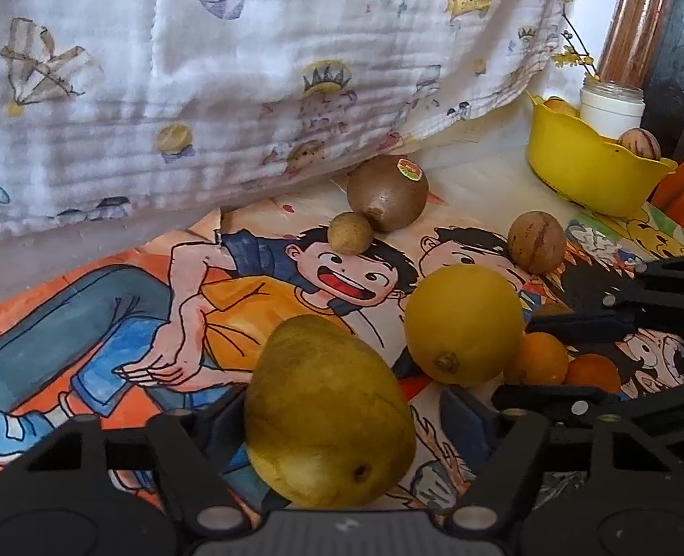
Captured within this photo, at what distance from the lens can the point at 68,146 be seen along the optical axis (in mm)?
124

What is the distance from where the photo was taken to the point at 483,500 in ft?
0.204

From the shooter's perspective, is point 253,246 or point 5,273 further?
point 253,246

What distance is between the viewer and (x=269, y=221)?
0.875 feet

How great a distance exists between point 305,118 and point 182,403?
0.460 feet

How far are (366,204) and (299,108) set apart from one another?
0.331 ft

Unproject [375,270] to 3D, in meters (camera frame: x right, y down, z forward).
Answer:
(0.020, -0.004, 0.262)

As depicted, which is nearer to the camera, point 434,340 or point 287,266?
point 434,340

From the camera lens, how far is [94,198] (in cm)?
14.8

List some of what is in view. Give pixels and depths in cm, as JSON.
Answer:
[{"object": "kiwi", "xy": [388, 191], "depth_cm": 27.7}, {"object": "striped brown fruit", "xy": [536, 242], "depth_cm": 29.0}, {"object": "pear", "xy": [329, 416], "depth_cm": 10.9}, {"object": "small brown ball", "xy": [349, 232], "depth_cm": 25.7}]

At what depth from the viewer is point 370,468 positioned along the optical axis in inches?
4.27

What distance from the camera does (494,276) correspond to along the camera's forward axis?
18.8 centimetres

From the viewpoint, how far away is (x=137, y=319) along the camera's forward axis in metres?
0.177

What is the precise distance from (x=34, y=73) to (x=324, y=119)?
0.468 ft

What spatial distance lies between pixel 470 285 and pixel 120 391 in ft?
0.488

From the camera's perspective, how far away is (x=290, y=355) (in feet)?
0.409

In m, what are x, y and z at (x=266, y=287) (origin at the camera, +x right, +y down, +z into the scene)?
(-0.038, 0.005, 0.220)
